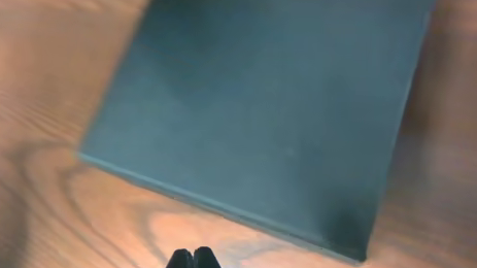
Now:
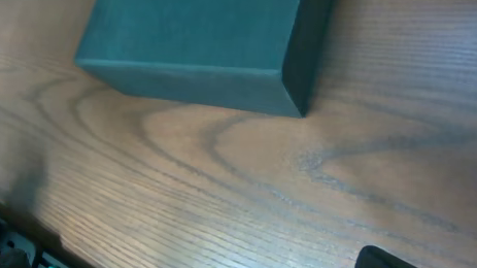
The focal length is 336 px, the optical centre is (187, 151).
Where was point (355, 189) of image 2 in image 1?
out of view
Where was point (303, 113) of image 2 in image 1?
[360, 262]
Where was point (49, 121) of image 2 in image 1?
[34, 191]
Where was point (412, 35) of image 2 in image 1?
out of view
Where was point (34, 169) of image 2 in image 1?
[9, 249]
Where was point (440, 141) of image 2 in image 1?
out of view
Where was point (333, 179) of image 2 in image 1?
out of view
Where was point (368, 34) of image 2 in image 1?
[441, 171]
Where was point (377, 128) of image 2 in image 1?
out of view
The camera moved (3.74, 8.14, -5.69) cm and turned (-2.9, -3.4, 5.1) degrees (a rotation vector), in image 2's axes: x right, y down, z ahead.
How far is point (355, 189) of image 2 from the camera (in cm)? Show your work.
Match in image 1: out of view, so can't triangulate
Depth: about 24.5 cm
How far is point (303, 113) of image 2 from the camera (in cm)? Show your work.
Match in image 1: (360, 262)
Lens distortion: small
Without the rotation = (360, 262) rotated by (2.9, 3.4, -5.1) degrees = (392, 230)
Parallax in y = 230 - 113 = 117 px
Pixels from centre = 230 - 151 = 79 px
Depth = (focal length * move down - pixels from centre * move ahead) / parallax = (336 * 8.14 - 79 * (-5.69)) / 117 = (2735.04 - (-449.51)) / 117 = 3184.55 / 117 = 27.2 cm
